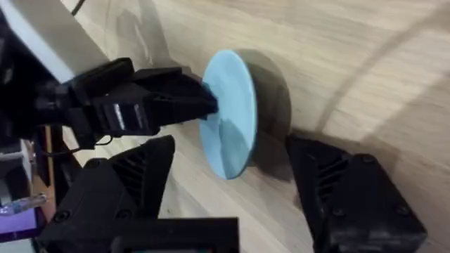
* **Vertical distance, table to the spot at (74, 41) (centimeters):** 9.9
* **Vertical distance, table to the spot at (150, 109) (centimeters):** 7.4
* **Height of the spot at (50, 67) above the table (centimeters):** 12.3
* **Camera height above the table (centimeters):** 18.8
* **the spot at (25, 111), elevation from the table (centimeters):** 14.2
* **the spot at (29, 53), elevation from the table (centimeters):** 13.4
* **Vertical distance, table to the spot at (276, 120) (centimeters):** 0.0
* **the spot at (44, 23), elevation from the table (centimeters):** 12.1
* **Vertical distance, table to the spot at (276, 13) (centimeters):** 0.0
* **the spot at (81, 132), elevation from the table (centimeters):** 11.2
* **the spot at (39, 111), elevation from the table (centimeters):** 13.1
